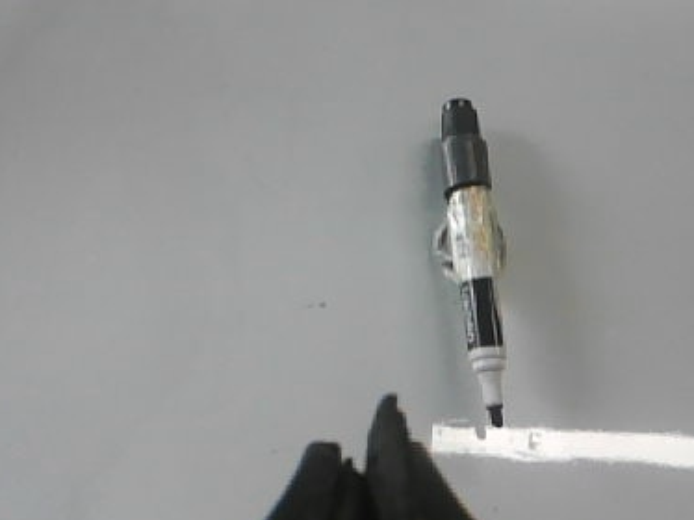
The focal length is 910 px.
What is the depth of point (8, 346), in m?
0.380
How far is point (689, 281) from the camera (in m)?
0.388
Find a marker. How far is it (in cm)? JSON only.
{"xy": [472, 227], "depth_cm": 36.9}
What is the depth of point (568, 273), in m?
0.388
